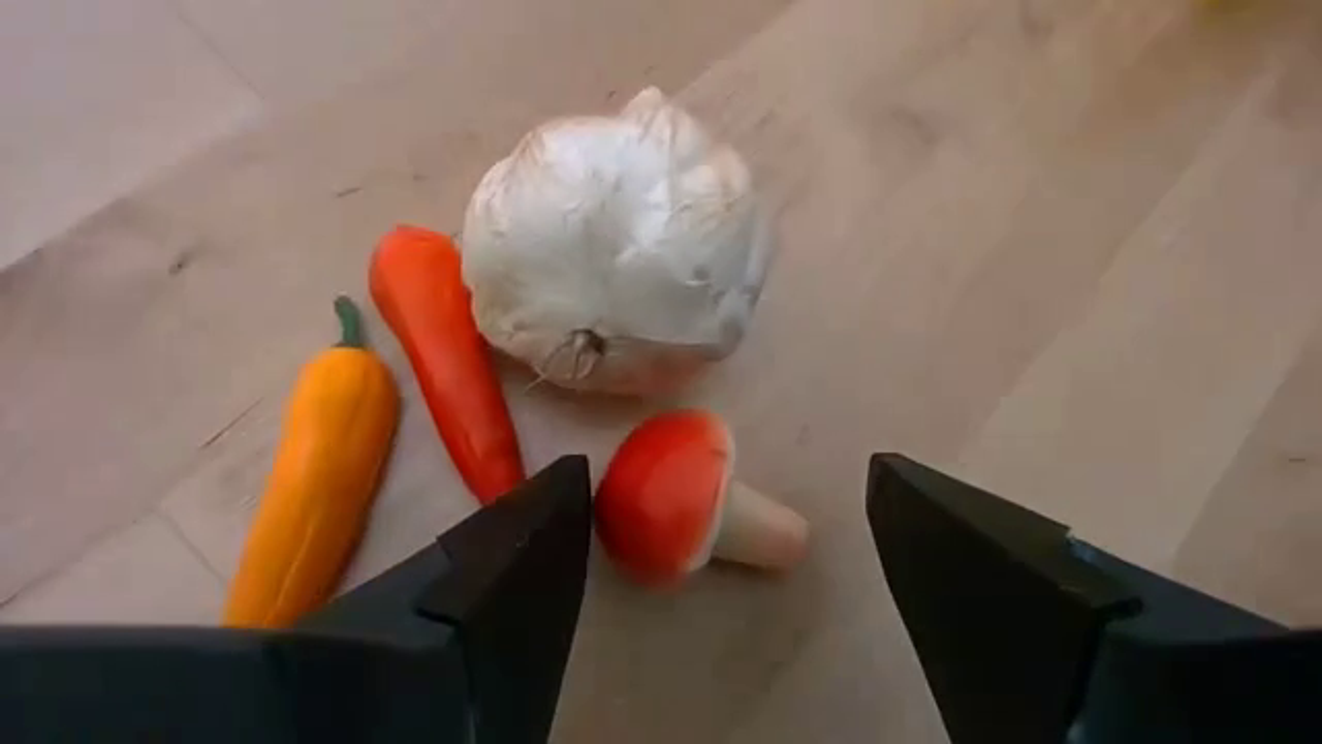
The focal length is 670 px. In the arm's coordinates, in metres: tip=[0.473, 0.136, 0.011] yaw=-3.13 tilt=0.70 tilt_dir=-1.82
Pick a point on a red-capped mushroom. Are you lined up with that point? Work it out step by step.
Red-capped mushroom: pixel (693, 497)
Where the gripper would land, going straight down: (728, 495)
Error right in the picture: about -0.009 m
Error up in the picture: about -0.002 m
Picture right, in the arm's axes = (cos(yaw), sin(yaw)) = (cos(-3.13), sin(-3.13)) = (-1.000, -0.012)
Picture up, in the arm's axes = (-sin(yaw), cos(yaw)) = (0.012, -1.000)
Move = error right * picture right + error up * picture up = -0.009 * (-1.000, -0.012) + (-0.002) * (0.012, -1.000) = (0.009, 0.002) m
Target = tip + move = (0.473, 0.136) + (0.009, 0.002) = (0.482, 0.138) m
Distance to move = sqrt(0.009^2 + 0.002^2) = 0.009 m
Lined up (within 0.02 m)? 0.009 < 0.02, so yes
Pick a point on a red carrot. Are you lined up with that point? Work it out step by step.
Red carrot: pixel (445, 360)
Where the gripper would land, going straight down: (728, 495)
Error right in the picture: about -0.047 m
Error up in the picture: about 0.020 m
Picture right, in the arm's axes = (cos(yaw), sin(yaw)) = (cos(-3.13), sin(-3.13)) = (-1.000, -0.012)
Picture up, in the arm's axes = (-sin(yaw), cos(yaw)) = (0.012, -1.000)
Move = error right * picture right + error up * picture up = -0.047 * (-1.000, -0.012) + 0.020 * (0.012, -1.000) = (0.047, -0.019) m
Target = tip + move = (0.473, 0.136) + (0.047, -0.019) = (0.520, 0.117) m
Distance to move = sqrt(0.047^2 + (-0.019)^2) = 0.051 m
Lined up (within 0.02 m)? 0.051 >= 0.02, so no
